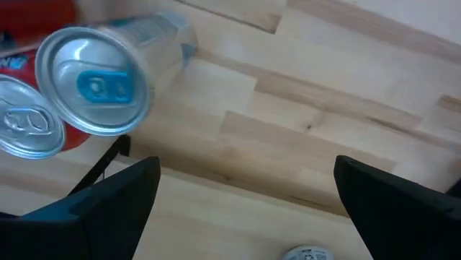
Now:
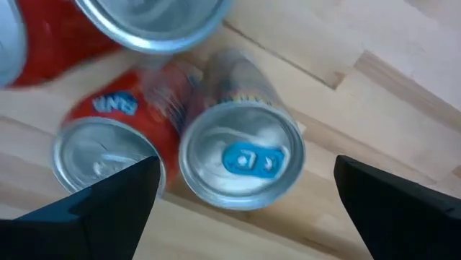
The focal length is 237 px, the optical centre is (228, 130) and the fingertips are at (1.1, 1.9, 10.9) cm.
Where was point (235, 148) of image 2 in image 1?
[85, 77]
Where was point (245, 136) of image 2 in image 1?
[90, 65]
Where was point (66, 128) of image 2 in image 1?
out of view
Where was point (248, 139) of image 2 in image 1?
[93, 68]
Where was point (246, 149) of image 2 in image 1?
[95, 77]
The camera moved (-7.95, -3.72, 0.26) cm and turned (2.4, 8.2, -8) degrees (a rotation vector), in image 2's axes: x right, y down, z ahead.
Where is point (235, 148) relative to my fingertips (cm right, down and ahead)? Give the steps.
Same point in image 1: (85, 77)
Lens distortion: small
With the camera's turn undone = (85, 77) rotated by (-2.4, -8.2, 8) degrees = (45, 59)
Parallax in x = 45 - 235 = -190 px
Pixels from centre = 45 - 228 = -183 px
Depth = (focal length * move right - pixels from centre * move ahead) / parallax = (237 * (-7.95) - (-183) * 0.26) / (-190) = (-1884.15 - (-47.58)) / (-190) = -1836.57 / (-190) = 9.7 cm
Right of the camera = (x - centre x) * depth / focal length = (235 - 228) * 9.7 / 237 = 0.3 cm
Down from the camera = (y - centre y) * depth / focal length = (148 - 130) * 9.7 / 237 = 0.7 cm
From the fingertips = (right, down, depth) - fingertips = (0.3, 0.7, 9.7) - (1.1, 1.9, 10.9) = (-0.8, -1.2, -1.2) cm
Between the fingers? maybe
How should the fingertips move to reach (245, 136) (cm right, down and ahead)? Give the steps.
Same point in image 1: (90, 65)
Lens distortion: small
With the camera's turn undone = (90, 65) rotated by (-2.4, -8.2, 8) degrees = (54, 47)
Parallax in x = 54 - 245 = -191 px
Pixels from centre = 54 - 228 = -174 px
Depth = (focal length * move right - pixels from centre * move ahead) / parallax = (237 * (-7.95) - (-174) * 0.26) / (-191) = (-1884.15 - (-45.24)) / (-191) = -1838.91 / (-191) = 9.6 cm
Right of the camera = (x - centre x) * depth / focal length = (245 - 228) * 9.6 / 237 = 0.7 cm
Down from the camera = (y - centre y) * depth / focal length = (136 - 130) * 9.6 / 237 = 0.2 cm
From the fingertips = (right, down, depth) - fingertips = (0.7, 0.2, 9.6) - (1.1, 1.9, 10.9) = (-0.4, -1.7, -1.3) cm
Between the fingers? no
